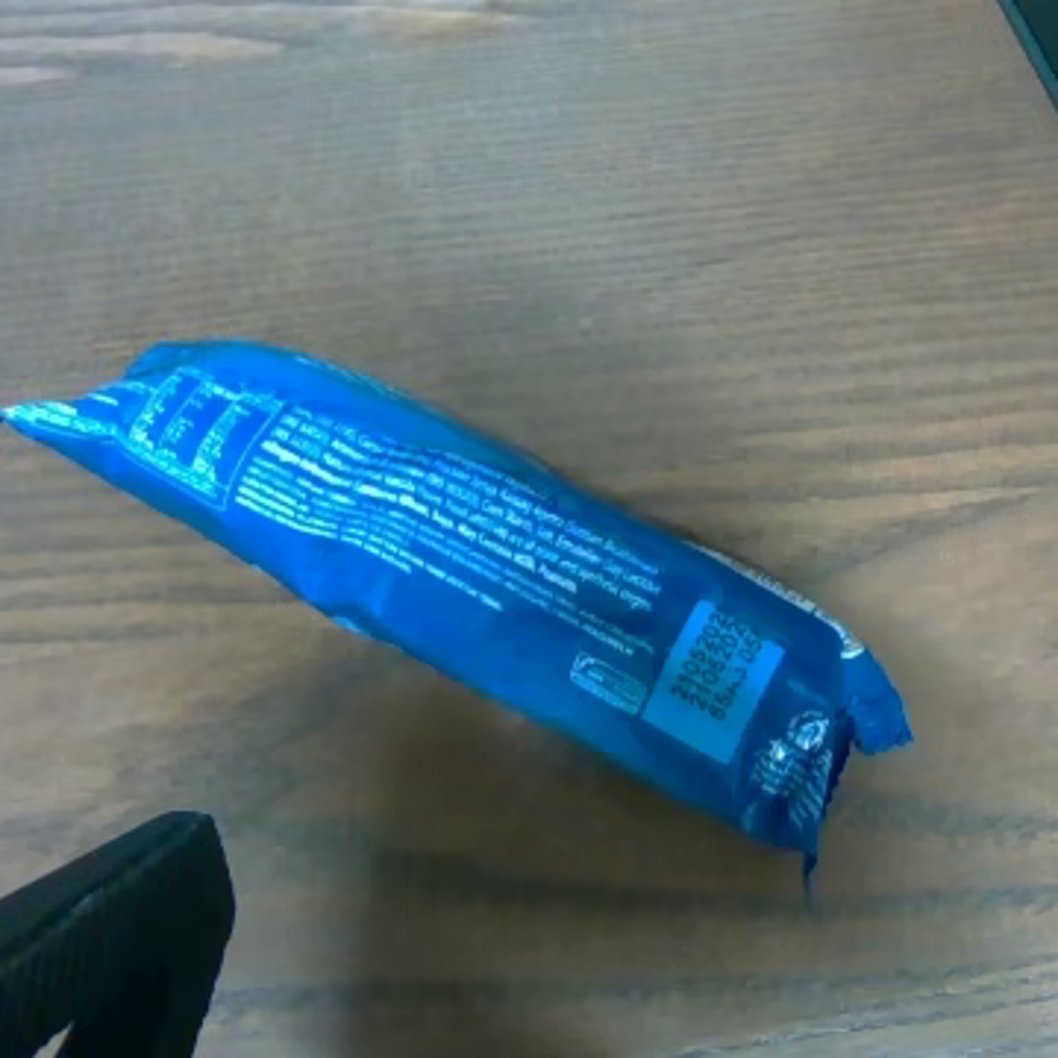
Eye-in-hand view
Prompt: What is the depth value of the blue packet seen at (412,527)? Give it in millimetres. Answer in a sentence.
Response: Along the camera's viewing axis, the blue packet seen at (412,527) is 176 millimetres out.

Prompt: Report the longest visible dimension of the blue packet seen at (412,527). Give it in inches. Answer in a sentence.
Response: Based on the photo, the length of the blue packet seen at (412,527) is estimated at 6.1 inches.

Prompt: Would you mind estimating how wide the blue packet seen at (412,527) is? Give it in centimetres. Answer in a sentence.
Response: Edge to edge, the blue packet seen at (412,527) spans 4.3 centimetres.

